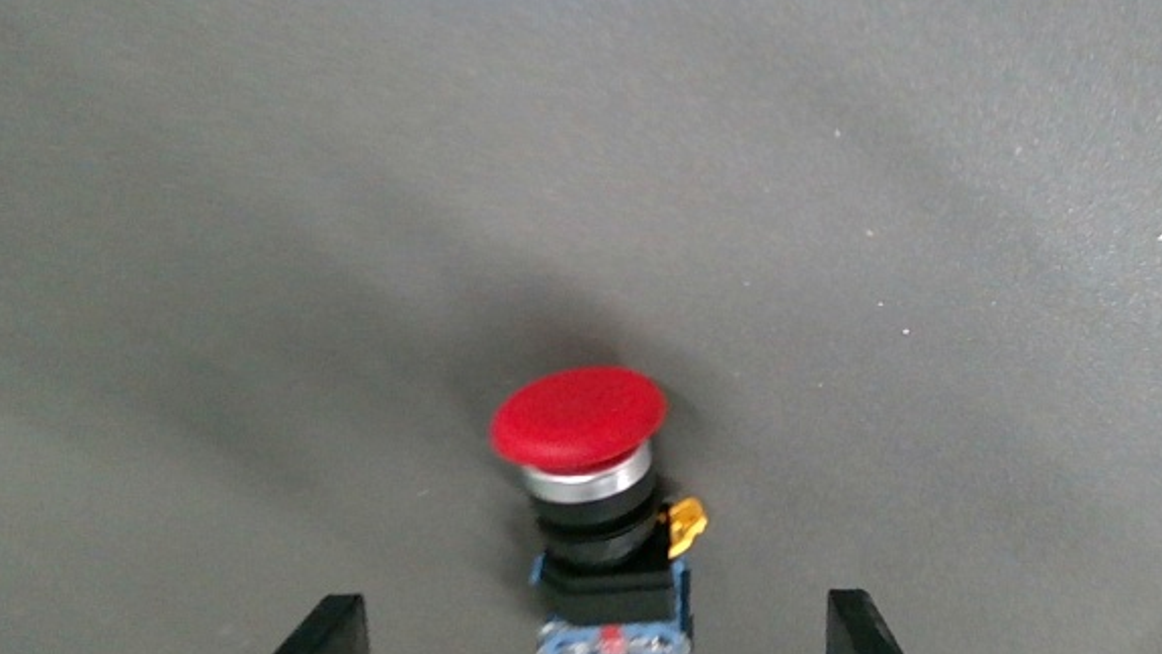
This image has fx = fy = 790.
The red button near (577, 420) — depth, in millimeters?
Answer:
169 millimetres
The red button near (577, 420): how wide, in millimeters?
Answer:
39 millimetres
